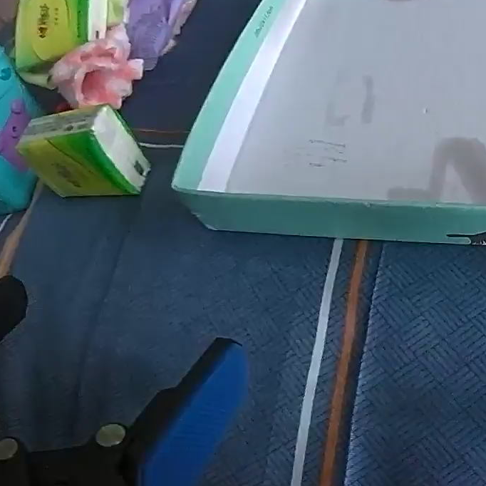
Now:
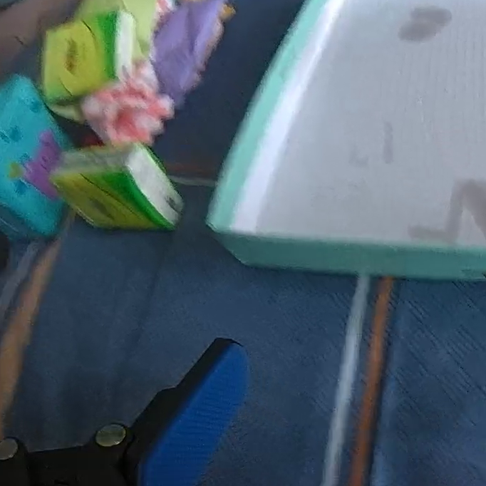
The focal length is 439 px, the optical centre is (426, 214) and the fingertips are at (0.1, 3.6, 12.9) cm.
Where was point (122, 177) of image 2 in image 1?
[86, 140]
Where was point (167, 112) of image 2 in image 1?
[137, 74]
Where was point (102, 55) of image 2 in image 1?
[74, 18]
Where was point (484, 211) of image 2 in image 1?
[470, 170]
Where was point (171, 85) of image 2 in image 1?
[144, 48]
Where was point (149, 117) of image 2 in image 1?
[119, 79]
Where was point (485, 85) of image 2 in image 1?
[473, 43]
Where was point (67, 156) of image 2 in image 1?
[35, 122]
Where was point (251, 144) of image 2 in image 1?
[224, 104]
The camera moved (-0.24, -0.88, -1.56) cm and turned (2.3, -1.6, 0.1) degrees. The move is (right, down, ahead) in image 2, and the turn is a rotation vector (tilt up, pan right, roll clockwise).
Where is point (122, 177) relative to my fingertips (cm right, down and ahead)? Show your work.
In image 1: (86, 140)
Lens distortion: too large to triangulate
Depth ≈ 16.5 cm
Right of the camera ≈ -13.9 cm
Down from the camera ≈ -1.7 cm
Offset = (right, down, depth) - fingertips = (-13.9, -1.7, 16.5) - (0.1, 3.6, 12.9) = (-14.0, -5.3, 3.6) cm
Would the fingertips close on that exact spot? no
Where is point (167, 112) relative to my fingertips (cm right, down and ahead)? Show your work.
In image 1: (137, 74)
Lens distortion: too large to triangulate
Depth ≈ 21.0 cm
Right of the camera ≈ -14.5 cm
Down from the camera ≈ -5.7 cm
Offset = (right, down, depth) - fingertips = (-14.5, -5.7, 21.0) - (0.1, 3.6, 12.9) = (-14.6, -9.3, 8.1) cm
Would the fingertips close on that exact spot? no
